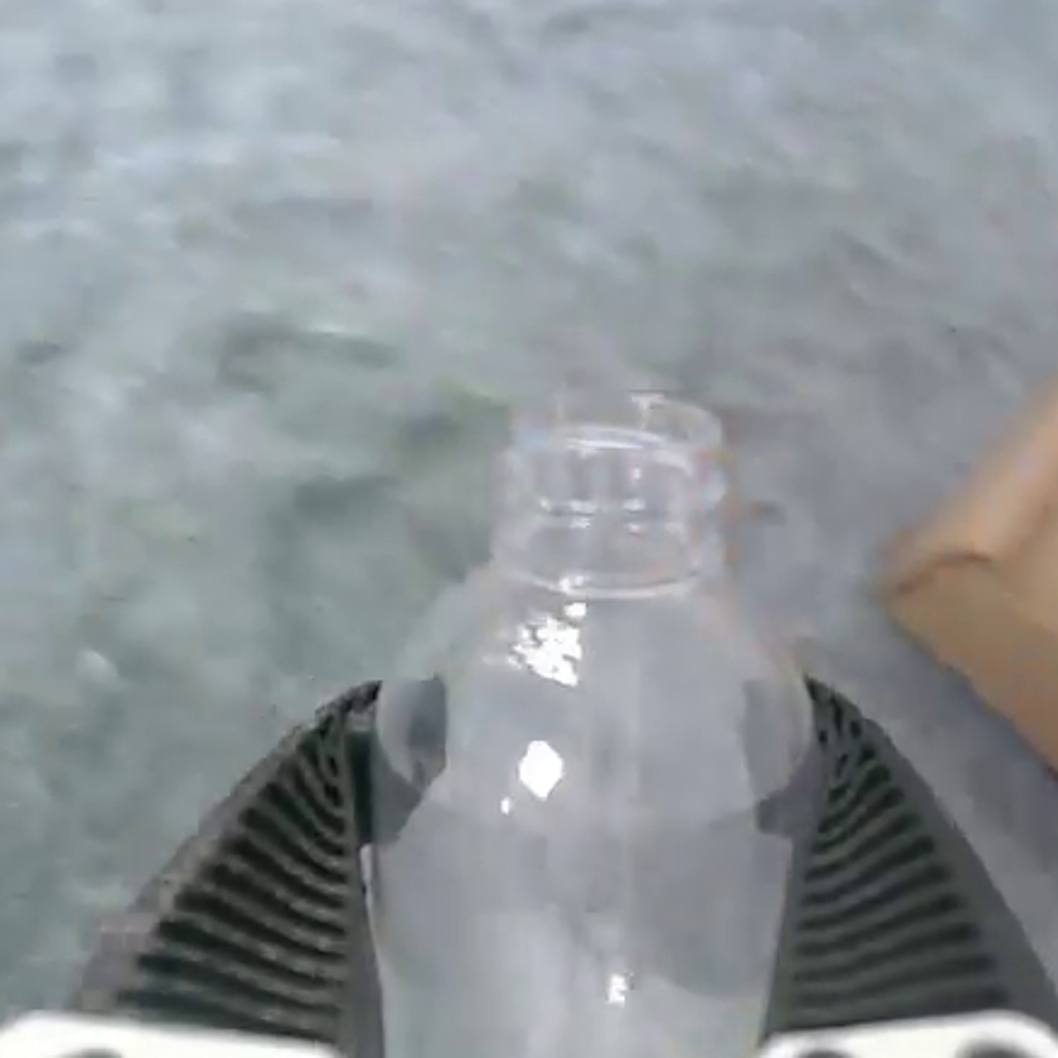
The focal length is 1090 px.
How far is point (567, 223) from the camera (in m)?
0.265
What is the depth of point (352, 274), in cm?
25.3
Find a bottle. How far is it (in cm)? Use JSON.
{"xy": [594, 766], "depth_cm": 10.9}
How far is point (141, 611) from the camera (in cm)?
22.9
